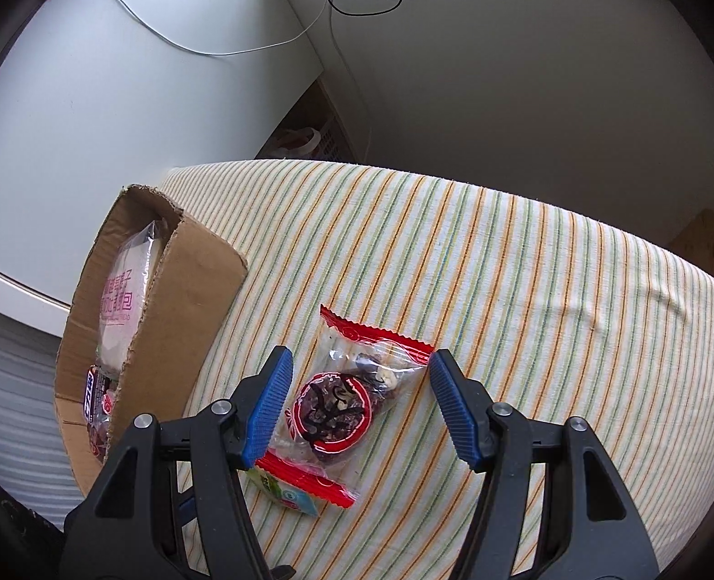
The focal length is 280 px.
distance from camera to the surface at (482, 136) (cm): 47.1
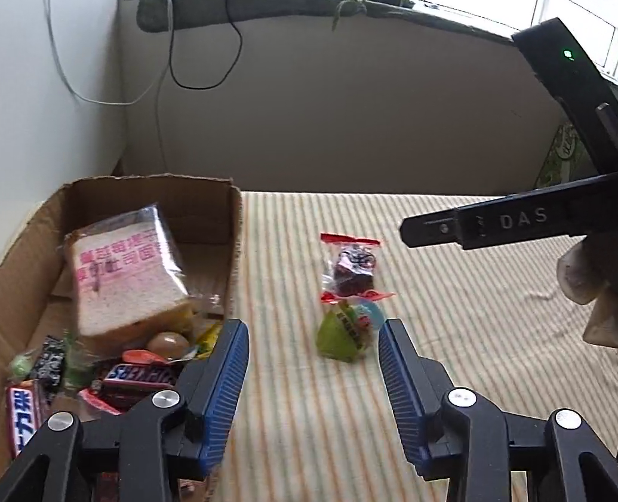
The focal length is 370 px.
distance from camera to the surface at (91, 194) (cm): 28.3
